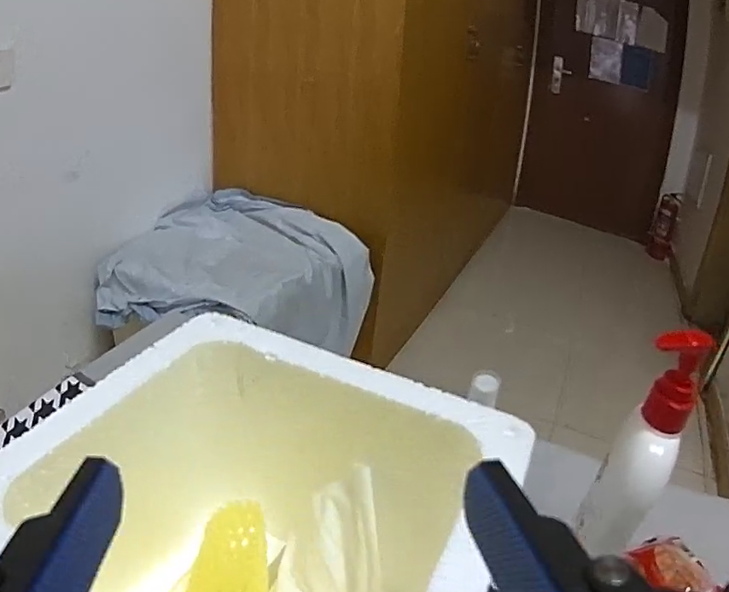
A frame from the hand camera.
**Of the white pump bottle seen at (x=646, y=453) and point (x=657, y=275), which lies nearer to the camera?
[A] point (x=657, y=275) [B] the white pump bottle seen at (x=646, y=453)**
B

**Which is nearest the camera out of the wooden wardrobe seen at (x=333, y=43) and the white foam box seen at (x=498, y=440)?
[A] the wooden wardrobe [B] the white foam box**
B

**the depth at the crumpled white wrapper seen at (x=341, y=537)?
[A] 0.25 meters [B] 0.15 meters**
A

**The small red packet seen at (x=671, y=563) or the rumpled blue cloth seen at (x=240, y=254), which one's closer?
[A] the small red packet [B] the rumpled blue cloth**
A

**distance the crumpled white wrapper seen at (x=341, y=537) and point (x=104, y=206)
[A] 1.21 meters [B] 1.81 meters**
A

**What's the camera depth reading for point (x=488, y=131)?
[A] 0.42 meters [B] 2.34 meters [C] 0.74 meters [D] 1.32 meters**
B

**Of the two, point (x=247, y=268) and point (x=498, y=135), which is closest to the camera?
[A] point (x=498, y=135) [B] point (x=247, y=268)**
B

